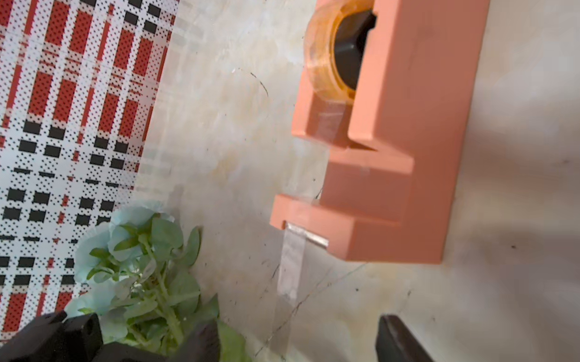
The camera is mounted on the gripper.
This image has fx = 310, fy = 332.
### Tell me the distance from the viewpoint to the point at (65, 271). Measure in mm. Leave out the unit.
602

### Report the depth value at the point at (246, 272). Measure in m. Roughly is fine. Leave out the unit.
0.24

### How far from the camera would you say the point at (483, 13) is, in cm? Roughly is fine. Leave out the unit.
12

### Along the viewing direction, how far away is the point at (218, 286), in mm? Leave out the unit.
274

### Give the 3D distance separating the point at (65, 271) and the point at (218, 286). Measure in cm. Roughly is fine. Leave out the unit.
49

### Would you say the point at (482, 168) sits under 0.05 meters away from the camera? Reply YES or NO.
NO

